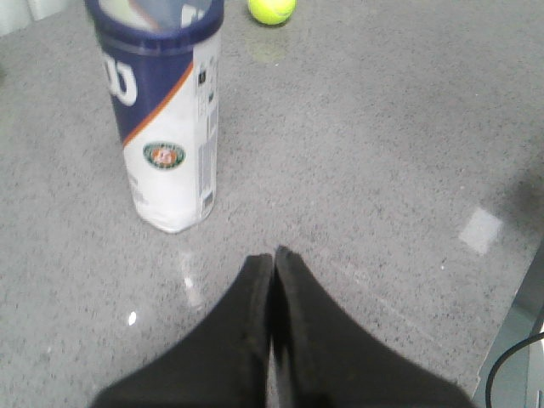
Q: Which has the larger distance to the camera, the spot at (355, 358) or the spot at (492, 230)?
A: spot at (492, 230)
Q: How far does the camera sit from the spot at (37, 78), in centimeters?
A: 47.7
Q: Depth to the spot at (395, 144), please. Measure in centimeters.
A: 48.3
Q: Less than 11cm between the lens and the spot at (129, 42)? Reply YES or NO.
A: NO.
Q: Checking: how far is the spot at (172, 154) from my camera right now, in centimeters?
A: 28.0
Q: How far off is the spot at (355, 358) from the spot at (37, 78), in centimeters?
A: 51.8
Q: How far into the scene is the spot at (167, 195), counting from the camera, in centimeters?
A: 32.0
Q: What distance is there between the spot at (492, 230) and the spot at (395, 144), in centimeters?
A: 13.6
